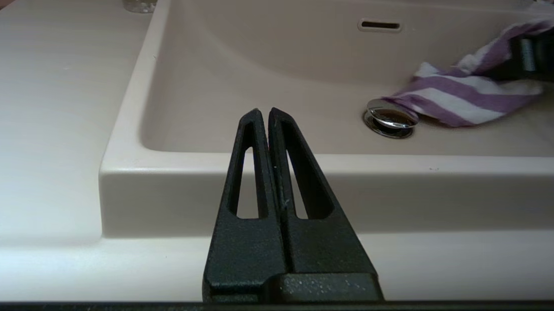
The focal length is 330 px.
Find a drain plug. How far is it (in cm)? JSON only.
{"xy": [390, 118], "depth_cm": 41.3}
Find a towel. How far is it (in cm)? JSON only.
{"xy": [462, 97], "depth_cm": 40.3}
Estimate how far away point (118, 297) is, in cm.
17.1
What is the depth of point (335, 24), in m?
0.452
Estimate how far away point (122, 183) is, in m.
0.168
